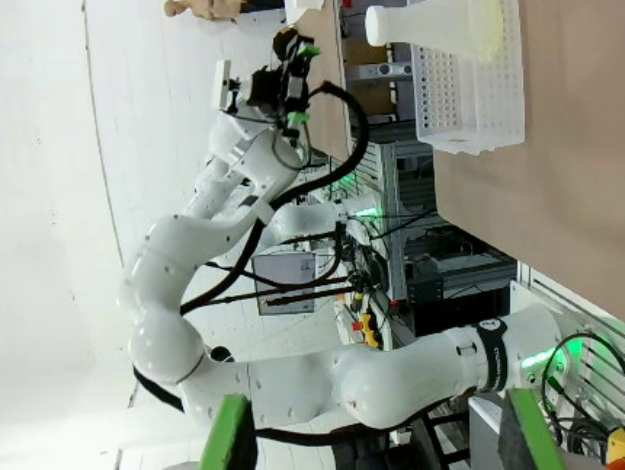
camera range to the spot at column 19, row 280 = 4.2 meters
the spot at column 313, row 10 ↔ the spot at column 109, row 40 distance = 3.0 meters
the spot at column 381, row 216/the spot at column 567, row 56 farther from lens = the spot at column 381, row 216
